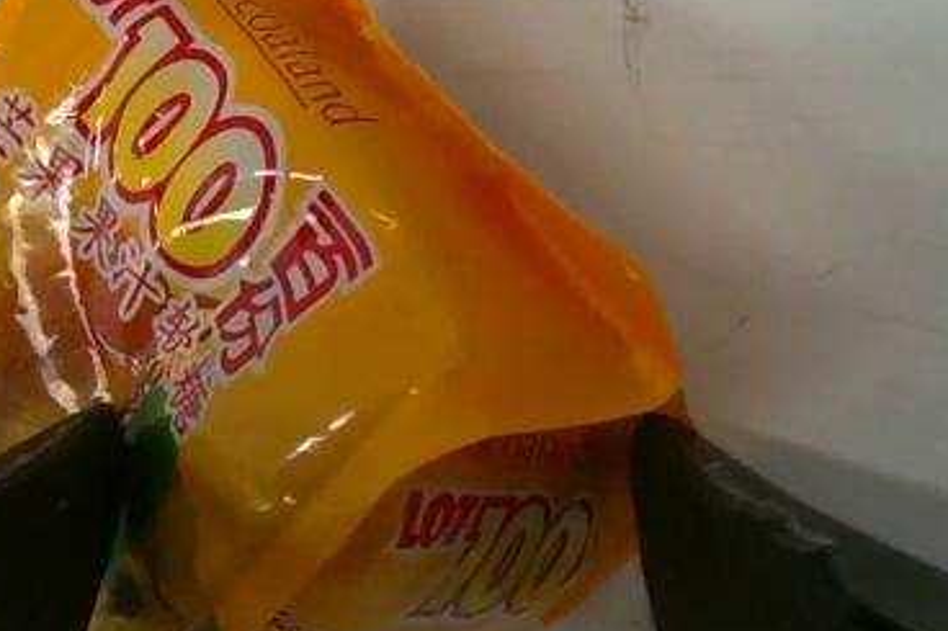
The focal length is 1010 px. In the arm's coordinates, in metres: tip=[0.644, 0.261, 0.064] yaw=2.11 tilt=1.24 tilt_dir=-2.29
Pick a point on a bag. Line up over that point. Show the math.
Bag: pixel (209, 220)
Where the gripper would land: (378, 439)
Offset right in the image: about 0.005 m (measured in the arm's xy plane; from this camera angle, the point appears left of the landing spot)
Offset up in the image: about 0.022 m
Image right, in the arm's axes = (cos(yaw), sin(yaw)) = (cos(2.11), sin(2.11)) = (-0.513, 0.858)
Image up, in the arm's axes = (-sin(yaw), cos(yaw)) = (-0.858, -0.513)
Move = offset right * image right + offset up * image up = 0.005 * (-0.513, 0.858) + 0.022 * (-0.858, -0.513) = (-0.021, -0.007) m
Goal = tip + move = (0.644, 0.261) + (-0.021, -0.007) = (0.623, 0.254) m
Length of the move = sqrt((-0.021)^2 + (-0.007)^2) = 0.022 m
Lined up to begin with (within 0.02 m)? 0.022 >= 0.02, so no
